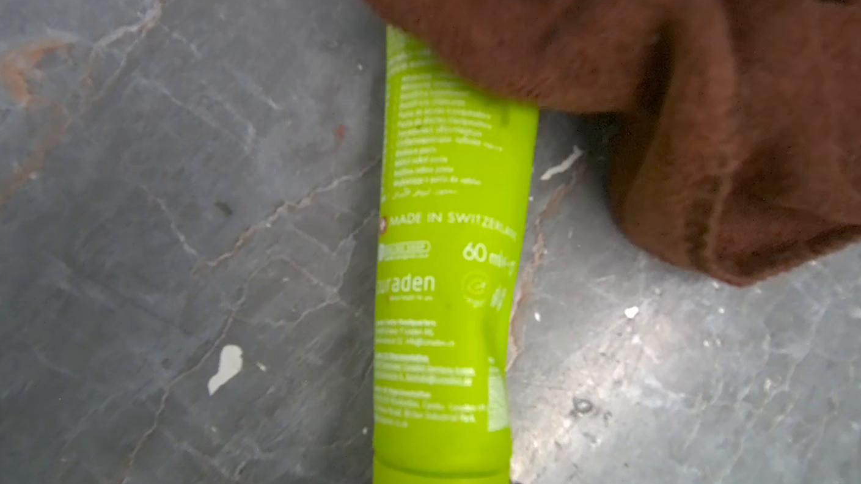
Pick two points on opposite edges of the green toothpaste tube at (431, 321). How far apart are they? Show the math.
True size ≈ 2.8 cm
Opposite edges: (374, 319), (509, 325)
Size in the image = √((509 − 374)² + (325 − 319)²) = 135 px
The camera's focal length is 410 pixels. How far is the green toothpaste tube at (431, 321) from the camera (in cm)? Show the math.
Distance from the camera = focal length × true size / size in the image = 410 × 2.8 / 135 = 8.5 cm
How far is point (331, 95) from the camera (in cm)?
10.7
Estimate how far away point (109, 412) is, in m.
0.096
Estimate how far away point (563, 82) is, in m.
0.082
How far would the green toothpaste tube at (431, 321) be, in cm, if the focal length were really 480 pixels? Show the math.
Distance from the camera = focal length × true size / size in the image = 480 × 2.8 / 135 = 10.0 cm
